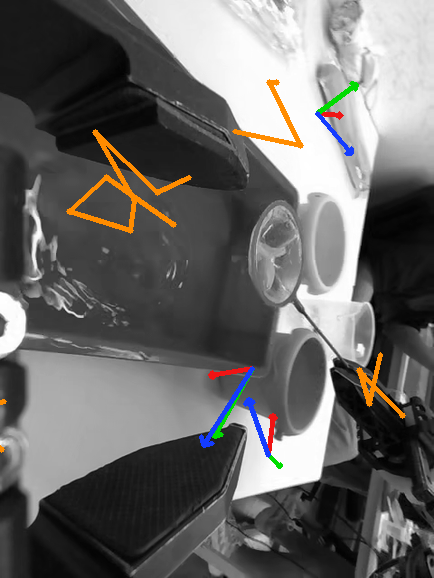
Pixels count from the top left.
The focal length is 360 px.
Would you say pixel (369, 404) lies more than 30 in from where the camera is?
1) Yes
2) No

2

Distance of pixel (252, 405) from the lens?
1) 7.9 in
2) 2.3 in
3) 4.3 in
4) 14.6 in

4

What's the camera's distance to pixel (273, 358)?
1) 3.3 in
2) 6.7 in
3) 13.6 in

3

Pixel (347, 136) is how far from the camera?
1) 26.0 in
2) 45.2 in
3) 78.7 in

1

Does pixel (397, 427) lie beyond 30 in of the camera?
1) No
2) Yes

1

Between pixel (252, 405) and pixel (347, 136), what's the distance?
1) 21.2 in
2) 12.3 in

1

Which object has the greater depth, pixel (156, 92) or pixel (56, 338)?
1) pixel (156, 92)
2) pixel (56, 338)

2

